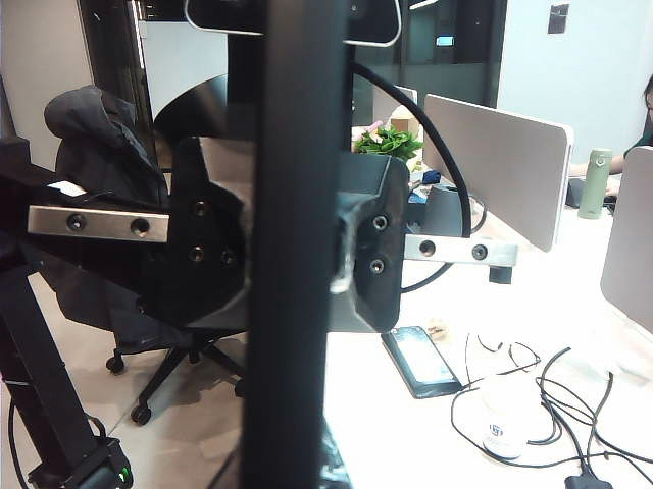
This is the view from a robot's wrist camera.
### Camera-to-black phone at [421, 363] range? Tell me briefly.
Somewhere near 791 millimeters.

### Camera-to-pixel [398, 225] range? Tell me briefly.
Somewhere near 162 millimeters.

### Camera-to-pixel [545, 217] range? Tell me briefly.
Somewhere near 1202 millimeters.

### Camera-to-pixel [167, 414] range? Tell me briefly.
Somewhere near 1775 millimeters.

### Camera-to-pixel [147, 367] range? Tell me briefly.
Somewhere near 2049 millimeters.

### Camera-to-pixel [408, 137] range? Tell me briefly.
Somewhere near 1650 millimeters.

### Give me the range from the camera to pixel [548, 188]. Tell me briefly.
Depth: 1183 millimeters.

